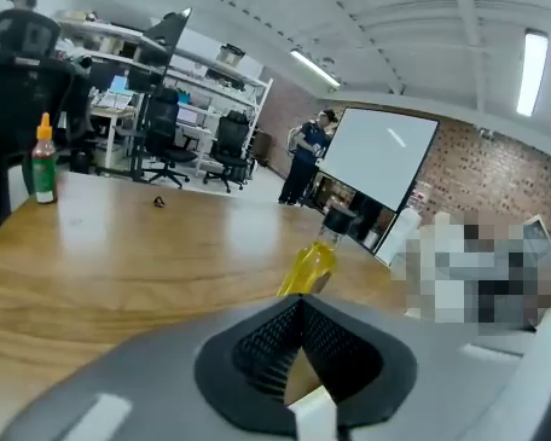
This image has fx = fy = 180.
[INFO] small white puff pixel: not in the image
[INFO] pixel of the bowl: not in the image
[INFO] closest between the point at (228, 187) and the point at (156, 193): the point at (156, 193)
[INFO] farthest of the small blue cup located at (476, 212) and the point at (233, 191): can't see any small blue cup
[INFO] depth of the point at (467, 154): 1.67 m
[INFO] viewer distance to the bottle located at (313, 259): 0.22 m
